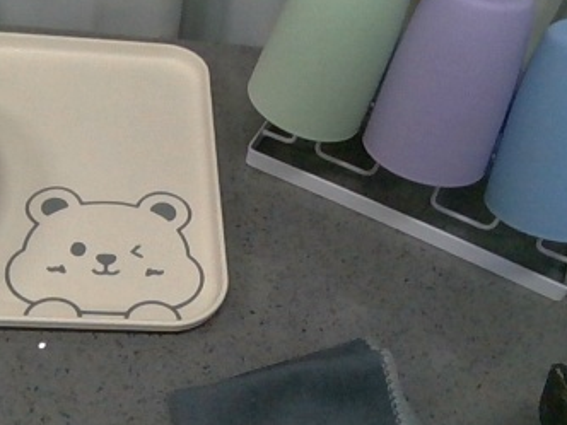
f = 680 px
[request] Which has more distance from the camera: the spot at pixel (241, 23) or the spot at pixel (103, 217)?
[reply] spot at pixel (241, 23)
[request] ok so the spot at pixel (501, 115) and the spot at pixel (108, 96), which one is further away from the camera in this shot
[reply] spot at pixel (108, 96)
[request] Which is the more distant of the spot at pixel (525, 265) and the spot at pixel (58, 417)?
[reply] spot at pixel (525, 265)
[request] Camera-to-spot at pixel (373, 142) range (centimeters)? Leave out the unit.
[reply] 42.7
